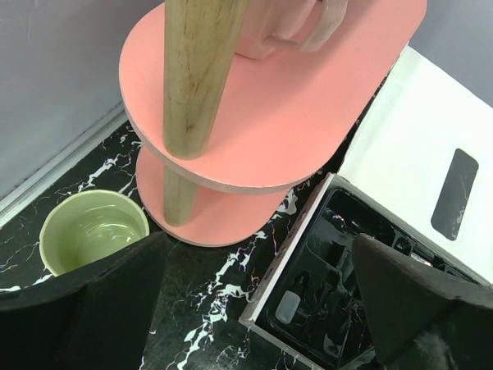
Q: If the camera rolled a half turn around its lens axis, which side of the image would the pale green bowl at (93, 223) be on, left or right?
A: right
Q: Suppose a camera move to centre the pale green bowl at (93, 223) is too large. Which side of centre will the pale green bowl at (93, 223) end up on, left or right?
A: right
